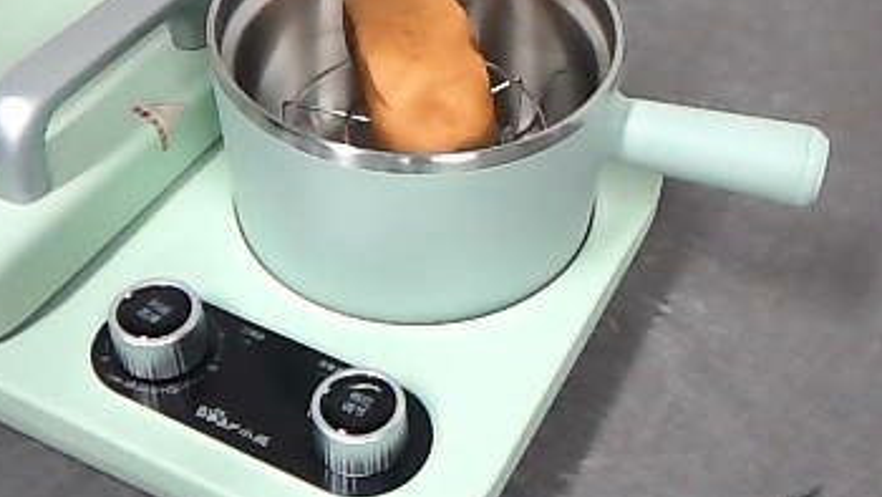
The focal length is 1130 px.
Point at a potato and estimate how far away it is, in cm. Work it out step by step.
Pixel: (419, 54)
Edges: (357, 68), (477, 50)
Size in pixels = sqrt((477 - 357)^2 + (68 - 50)^2) = 121 px
Real size: about 4.6 cm
Distance = focal length * real size / size in pixels = 1130 * 4.6 / 121 = 43.0 cm
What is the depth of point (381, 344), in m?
0.430
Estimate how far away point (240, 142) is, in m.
0.414
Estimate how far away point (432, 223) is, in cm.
39.7
